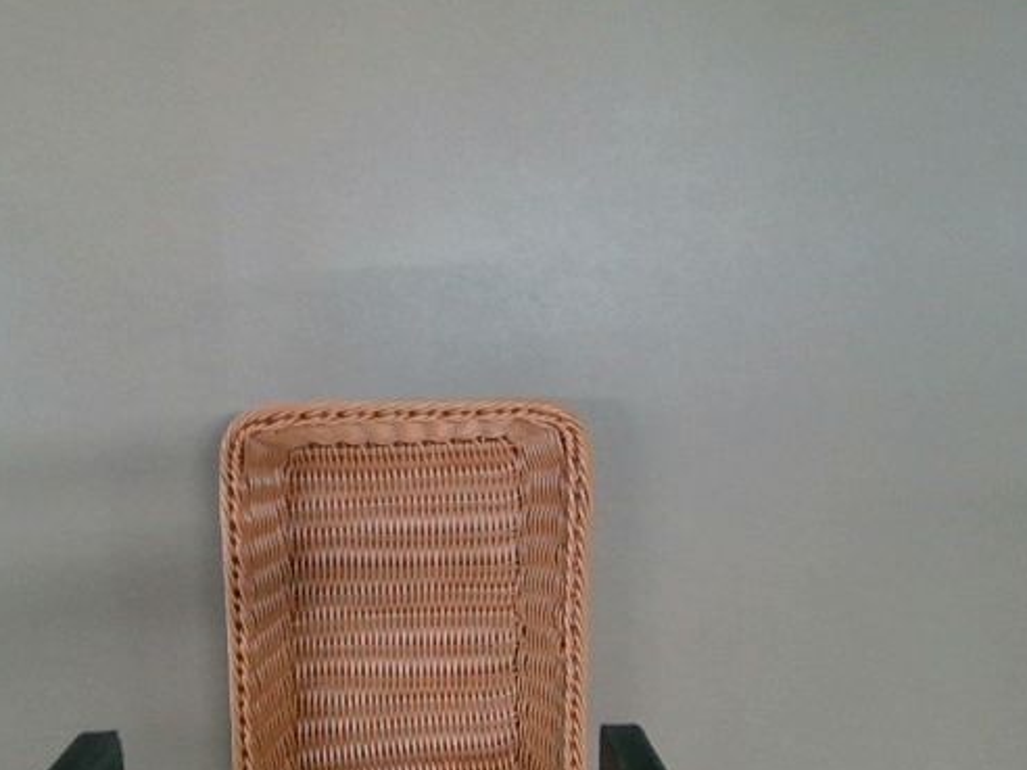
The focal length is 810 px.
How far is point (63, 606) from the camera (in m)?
0.596
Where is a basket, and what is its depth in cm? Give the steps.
Location: (403, 539)
Edge pixels: (230, 644), (585, 639)
Size in the image = √((585 - 230)² + (644 - 639)²) = 355 px
Physical size ≈ 23.9 cm
Distance = focal length × physical size / size in the image = 810 × 23.9 / 355 = 54.5 cm
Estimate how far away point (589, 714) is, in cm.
61.7
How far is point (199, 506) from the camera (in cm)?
58.9
